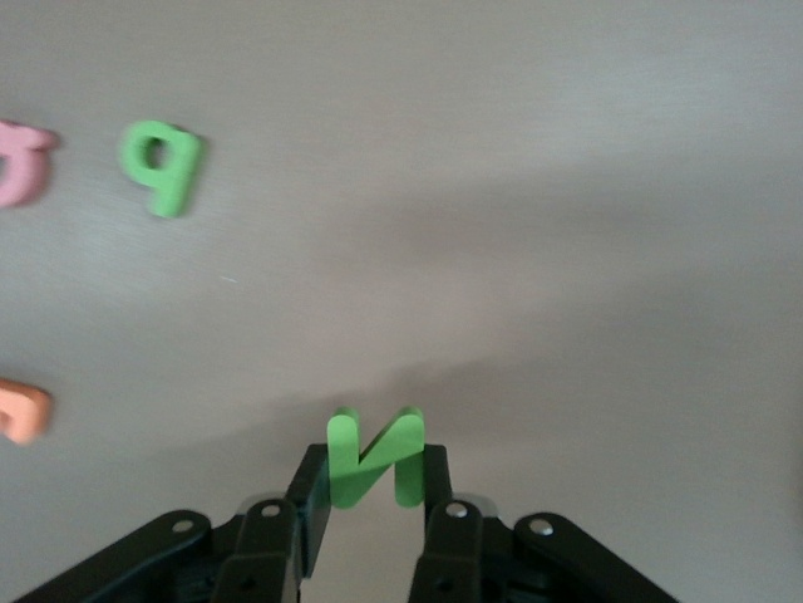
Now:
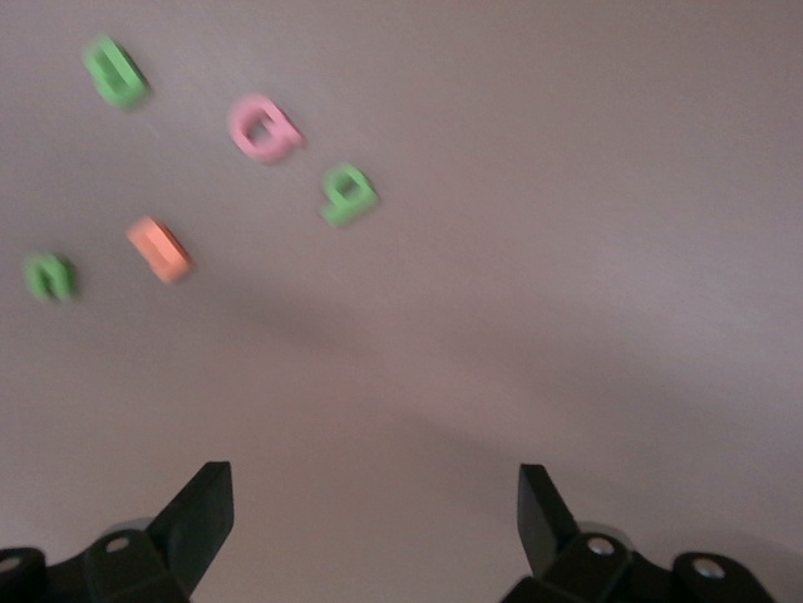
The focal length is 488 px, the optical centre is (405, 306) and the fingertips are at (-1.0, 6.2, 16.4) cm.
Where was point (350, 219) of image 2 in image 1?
[185, 191]
